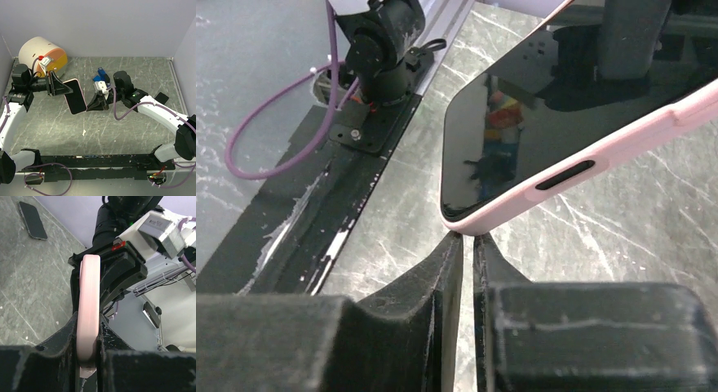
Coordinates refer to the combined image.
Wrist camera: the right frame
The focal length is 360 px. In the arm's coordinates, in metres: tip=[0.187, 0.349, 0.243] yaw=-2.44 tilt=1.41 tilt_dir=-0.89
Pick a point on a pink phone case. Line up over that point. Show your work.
Pink phone case: at (636, 137)
Going straight down, the gripper lands at: (469, 238)
Gap right in the picture: about 0.041 m
Gap up in the picture: about 0.001 m
Picture right, in the arm's axes = (cos(yaw), sin(yaw)) = (cos(-2.44), sin(-2.44)) = (-0.764, -0.645)
Picture up, in the arm's axes = (-sin(yaw), cos(yaw)) = (0.645, -0.764)
Move = gap right * picture right + gap up * picture up = 0.041 * (-0.764, -0.645) + 0.001 * (0.645, -0.764) = (-0.031, -0.027) m
Target = tip + move = (0.187, 0.349) + (-0.031, -0.027) = (0.156, 0.322) m
Distance to move = sqrt((-0.031)^2 + (-0.027)^2) = 0.041 m
Lined up before the move (within 0.02 m)? 0.041 >= 0.02, so no
